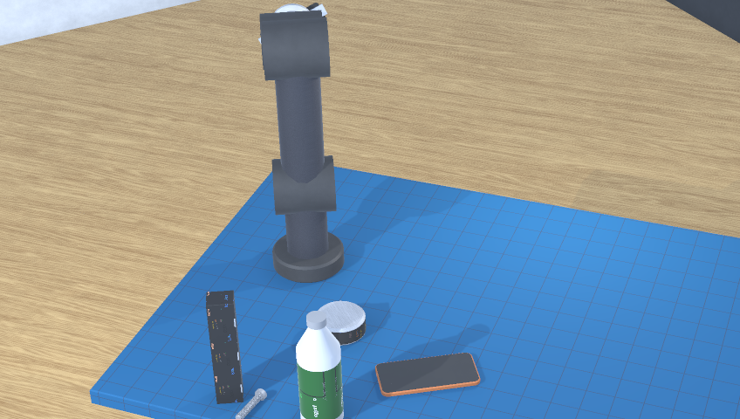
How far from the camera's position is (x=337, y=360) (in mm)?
2063

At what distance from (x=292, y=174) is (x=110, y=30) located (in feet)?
10.199

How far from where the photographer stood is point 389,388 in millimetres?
2182

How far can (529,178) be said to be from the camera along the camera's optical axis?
14.059 ft

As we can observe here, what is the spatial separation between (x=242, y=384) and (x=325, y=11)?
28.38 inches

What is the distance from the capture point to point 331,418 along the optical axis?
2108mm

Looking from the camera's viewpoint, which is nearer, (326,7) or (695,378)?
(695,378)

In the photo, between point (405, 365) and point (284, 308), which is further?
point (284, 308)

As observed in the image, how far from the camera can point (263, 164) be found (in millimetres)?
4398

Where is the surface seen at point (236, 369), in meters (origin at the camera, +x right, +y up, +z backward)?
(-0.207, -0.249, -2.138)

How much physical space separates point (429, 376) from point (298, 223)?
0.383 metres

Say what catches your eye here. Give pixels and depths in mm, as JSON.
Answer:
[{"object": "phone", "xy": [427, 374], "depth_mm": 2207}, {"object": "box", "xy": [224, 346], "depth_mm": 2112}]

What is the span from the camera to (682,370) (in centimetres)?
221.2

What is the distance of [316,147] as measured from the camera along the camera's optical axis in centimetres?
232.1

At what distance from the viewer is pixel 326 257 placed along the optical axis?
8.012ft

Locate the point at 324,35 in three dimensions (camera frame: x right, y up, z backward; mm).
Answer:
(-73, 277, -2194)

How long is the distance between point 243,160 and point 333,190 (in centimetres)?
210.0
